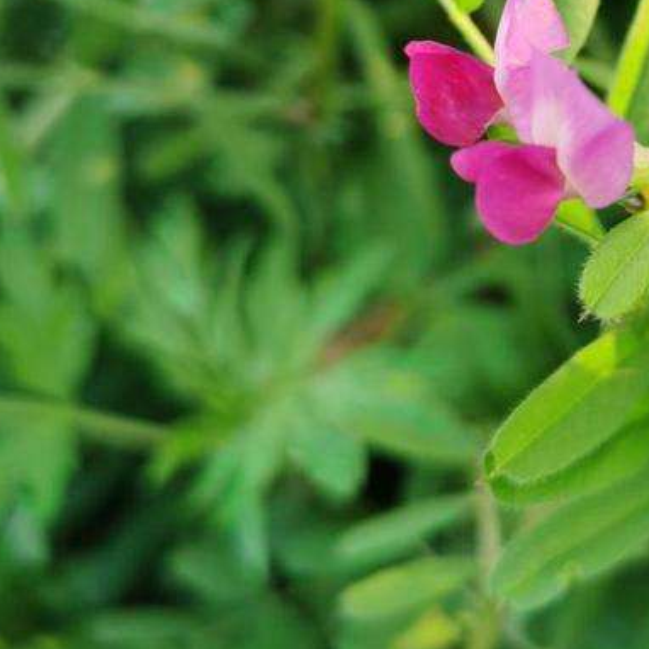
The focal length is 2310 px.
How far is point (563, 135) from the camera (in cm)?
16.7
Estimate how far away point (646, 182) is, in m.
0.173
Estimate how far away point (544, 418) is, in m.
0.184
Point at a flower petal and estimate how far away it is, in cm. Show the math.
Position in the image: (578, 131)
Opposite edges: (530, 62), (620, 196)
Apparent size = sqrt((620 - 530)**2 + (196 - 62)**2) = 161 px
Actual size ~ 1.2 cm
Distance = focal length * actual size / apparent size = 2310 * 1.2 / 161 = 17.2 cm
